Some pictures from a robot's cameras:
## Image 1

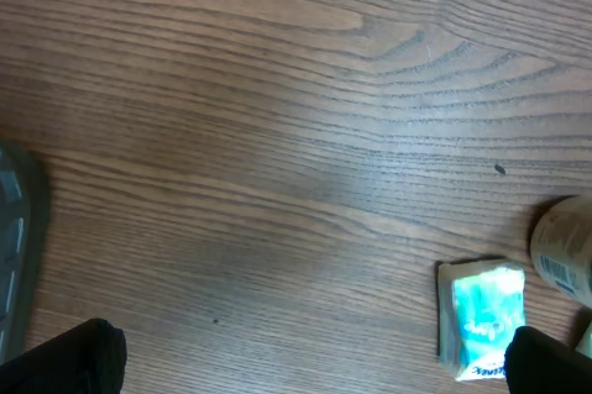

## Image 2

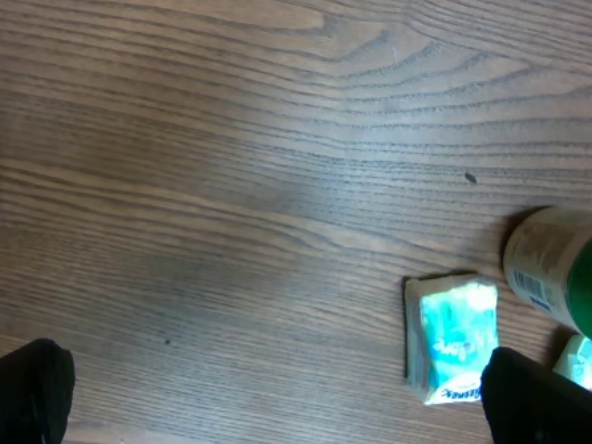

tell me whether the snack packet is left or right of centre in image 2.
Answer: right
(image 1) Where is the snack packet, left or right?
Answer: right
